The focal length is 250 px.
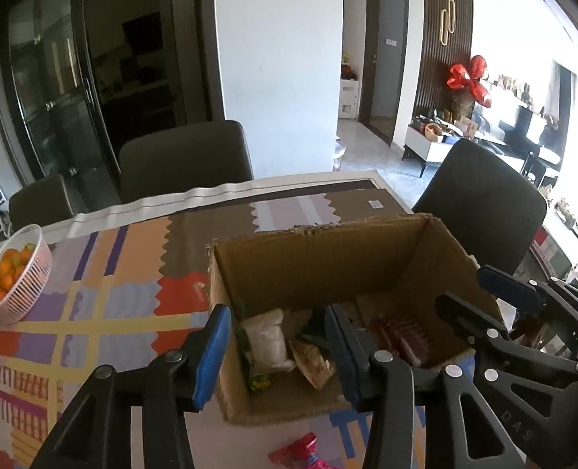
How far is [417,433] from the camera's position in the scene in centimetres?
19.0

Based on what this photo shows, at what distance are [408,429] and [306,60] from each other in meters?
1.31

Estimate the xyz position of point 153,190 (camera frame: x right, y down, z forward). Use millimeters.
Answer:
(-369, -125, 600)

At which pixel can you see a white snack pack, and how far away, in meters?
[267, 342], 0.224 meters

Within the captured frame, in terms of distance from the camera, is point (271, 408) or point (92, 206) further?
point (92, 206)

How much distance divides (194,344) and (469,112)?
2.94 meters

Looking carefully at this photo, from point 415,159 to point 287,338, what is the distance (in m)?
2.66

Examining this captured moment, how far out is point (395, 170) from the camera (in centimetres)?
215.0

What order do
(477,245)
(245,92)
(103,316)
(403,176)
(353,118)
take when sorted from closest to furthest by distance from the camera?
(103,316)
(477,245)
(245,92)
(403,176)
(353,118)

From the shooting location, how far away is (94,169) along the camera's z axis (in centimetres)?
119.8

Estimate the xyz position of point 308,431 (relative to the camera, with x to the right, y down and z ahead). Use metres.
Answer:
(0.025, 0.214, 0.206)

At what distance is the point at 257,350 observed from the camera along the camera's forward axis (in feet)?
0.73

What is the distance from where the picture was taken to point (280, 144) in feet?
4.23

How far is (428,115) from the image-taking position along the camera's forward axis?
6.293 feet

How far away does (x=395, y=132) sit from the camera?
2.37 meters

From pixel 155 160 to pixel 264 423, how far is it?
2.162ft

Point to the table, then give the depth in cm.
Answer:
(92,296), 31.6 cm

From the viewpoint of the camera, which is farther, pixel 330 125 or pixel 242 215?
pixel 330 125

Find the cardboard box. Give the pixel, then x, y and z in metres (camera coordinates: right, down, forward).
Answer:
[321, 263], at (0.033, 0.030, 0.247)

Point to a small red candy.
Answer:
[309, 466]

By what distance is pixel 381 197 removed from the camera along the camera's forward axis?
1.708 feet
